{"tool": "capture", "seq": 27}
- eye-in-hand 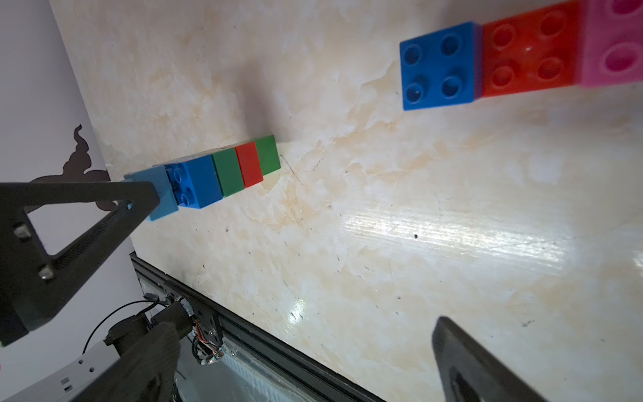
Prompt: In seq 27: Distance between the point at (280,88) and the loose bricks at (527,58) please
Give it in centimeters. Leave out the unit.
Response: 17.1

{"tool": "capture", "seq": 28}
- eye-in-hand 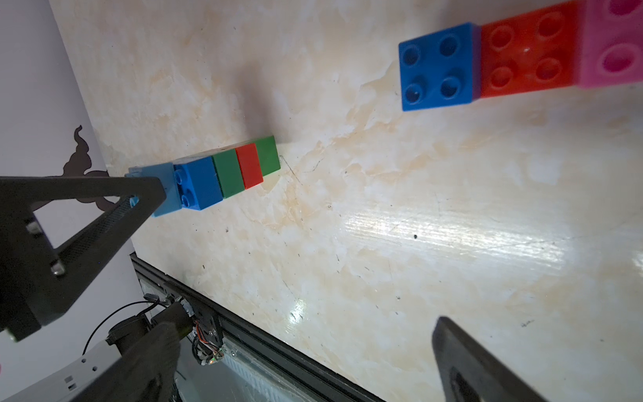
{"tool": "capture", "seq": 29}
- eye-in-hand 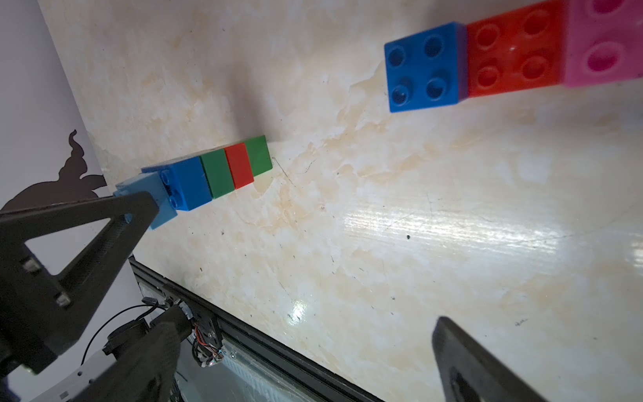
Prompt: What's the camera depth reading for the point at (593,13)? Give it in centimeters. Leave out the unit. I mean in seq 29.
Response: 8.8

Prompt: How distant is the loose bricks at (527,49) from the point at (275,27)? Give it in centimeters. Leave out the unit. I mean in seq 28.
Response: 17.3

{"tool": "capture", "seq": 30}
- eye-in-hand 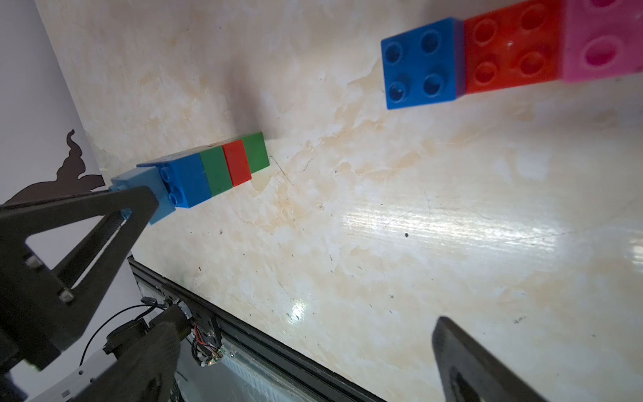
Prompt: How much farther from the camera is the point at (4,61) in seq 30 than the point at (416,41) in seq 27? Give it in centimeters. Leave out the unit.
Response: 34.9

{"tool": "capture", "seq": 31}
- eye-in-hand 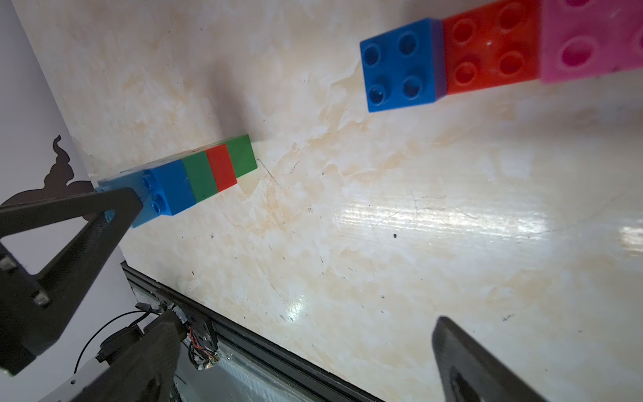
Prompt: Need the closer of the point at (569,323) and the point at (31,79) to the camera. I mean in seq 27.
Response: point at (569,323)

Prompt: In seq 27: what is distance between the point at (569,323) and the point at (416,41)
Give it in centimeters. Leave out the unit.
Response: 17.5

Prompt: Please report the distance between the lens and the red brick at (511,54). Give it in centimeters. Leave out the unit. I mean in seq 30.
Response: 11.7

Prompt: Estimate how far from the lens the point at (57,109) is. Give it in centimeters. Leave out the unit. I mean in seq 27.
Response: 53.9

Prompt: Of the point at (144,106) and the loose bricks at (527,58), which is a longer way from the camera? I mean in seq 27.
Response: point at (144,106)

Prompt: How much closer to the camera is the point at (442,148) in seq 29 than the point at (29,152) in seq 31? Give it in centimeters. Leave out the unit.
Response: 35.6

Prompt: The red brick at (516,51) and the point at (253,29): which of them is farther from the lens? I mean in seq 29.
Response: point at (253,29)

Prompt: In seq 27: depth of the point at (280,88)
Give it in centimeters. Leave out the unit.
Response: 22.8

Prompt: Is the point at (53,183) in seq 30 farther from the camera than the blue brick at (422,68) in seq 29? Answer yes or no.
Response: yes

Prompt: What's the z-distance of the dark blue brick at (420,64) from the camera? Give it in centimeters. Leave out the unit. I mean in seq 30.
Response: 12.1

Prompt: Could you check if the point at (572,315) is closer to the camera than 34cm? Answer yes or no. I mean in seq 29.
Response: yes

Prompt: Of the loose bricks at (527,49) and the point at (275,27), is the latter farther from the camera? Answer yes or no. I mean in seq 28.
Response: yes

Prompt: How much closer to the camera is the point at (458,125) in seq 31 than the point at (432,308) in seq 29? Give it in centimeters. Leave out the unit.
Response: 6.1

